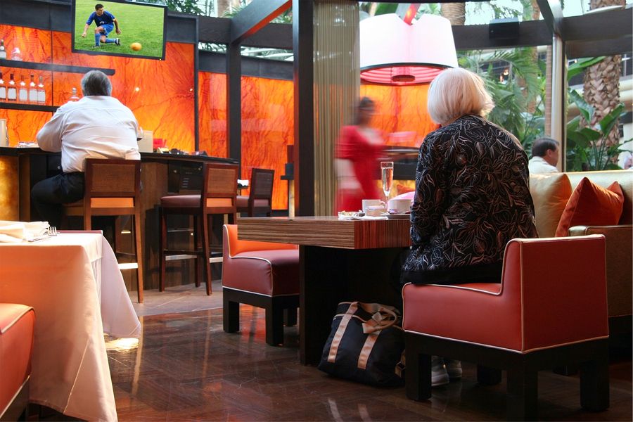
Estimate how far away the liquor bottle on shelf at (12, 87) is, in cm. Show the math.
Opposite edges: (11, 73), (11, 101)
Physical size ≈ 35.9 cm
Size in the image = 101 - 73 = 28 px
Focal length ≈ 650 px
Depth = focal length · physical size / size in the image = 650 · 35.9 / 28 = 833.4 cm
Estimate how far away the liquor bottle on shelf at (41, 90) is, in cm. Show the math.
Opposite edges: (40, 76), (41, 104)
Physical size ≈ 37.7 cm
Size in the image = √((41 - 40)² + (104 - 76)²) = 28 px
Depth = focal length · physical size / size in the image = 650 · 37.7 / 28 = 875.2 cm
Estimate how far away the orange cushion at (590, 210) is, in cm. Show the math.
Opposite edges: (563, 210), (623, 210)
Physical size ≈ 29.8 cm
Size in the image = 623 - 563 = 60 px
Depth = focal length · physical size / size in the image = 650 · 29.8 / 60 = 322.8 cm
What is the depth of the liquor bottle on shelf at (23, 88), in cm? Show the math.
Opposite edges: (23, 76), (23, 103)
Physical size ≈ 35.1 cm
Size in the image = 103 - 76 = 27 px
Depth = focal length · physical size / size in the image = 650 · 35.1 / 27 = 845.0 cm
